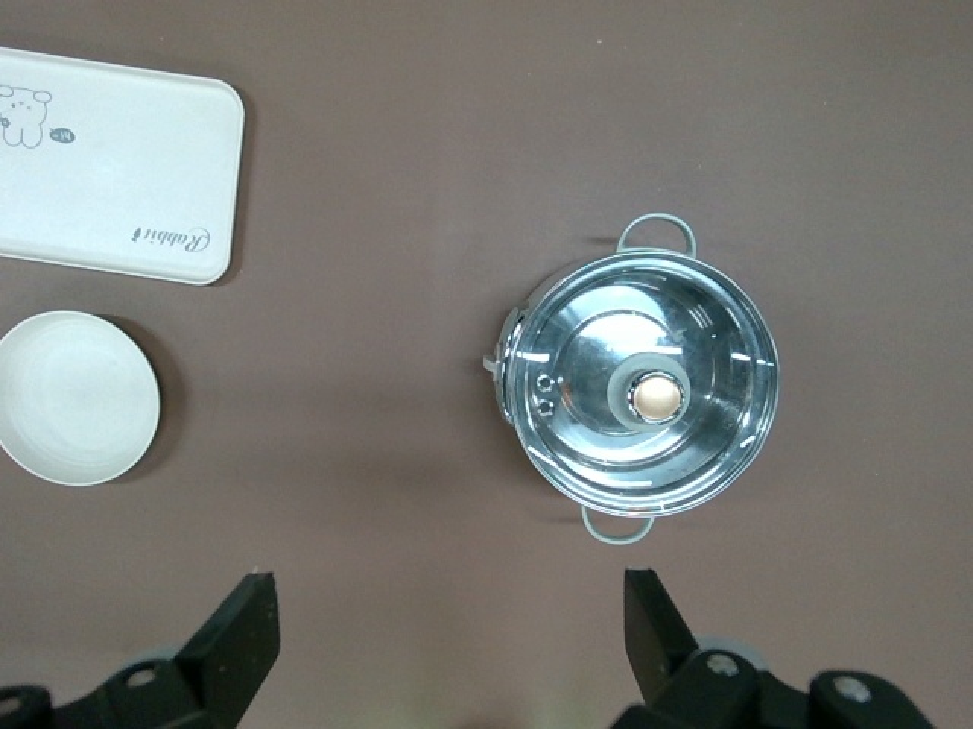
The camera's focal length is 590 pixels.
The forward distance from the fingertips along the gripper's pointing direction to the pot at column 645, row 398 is 31.5 cm.
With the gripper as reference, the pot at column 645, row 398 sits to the right.
